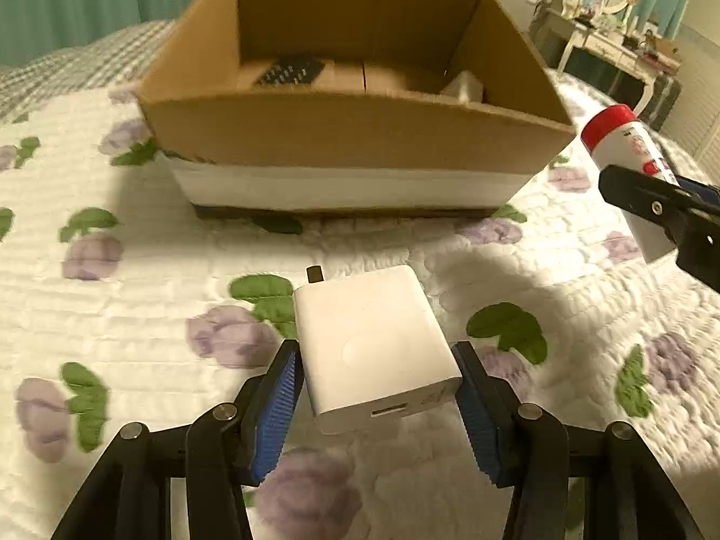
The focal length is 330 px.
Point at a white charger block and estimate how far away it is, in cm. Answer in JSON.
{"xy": [378, 358], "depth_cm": 10.1}
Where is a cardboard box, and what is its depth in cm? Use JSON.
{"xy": [372, 136], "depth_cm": 13.6}
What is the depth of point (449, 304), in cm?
18.3
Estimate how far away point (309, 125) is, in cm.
12.5
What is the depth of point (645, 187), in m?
0.107
